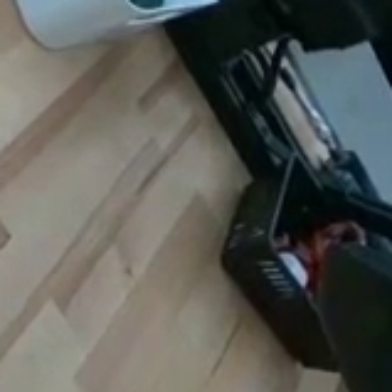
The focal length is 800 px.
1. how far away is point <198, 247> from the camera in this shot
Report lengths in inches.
24.2 in.
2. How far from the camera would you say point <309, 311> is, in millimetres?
626 mm.
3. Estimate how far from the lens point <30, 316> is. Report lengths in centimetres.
45.1 cm.
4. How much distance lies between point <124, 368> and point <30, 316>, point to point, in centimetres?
8.2 cm.
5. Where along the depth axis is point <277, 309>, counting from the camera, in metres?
0.639 m.
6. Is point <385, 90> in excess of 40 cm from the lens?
Yes.
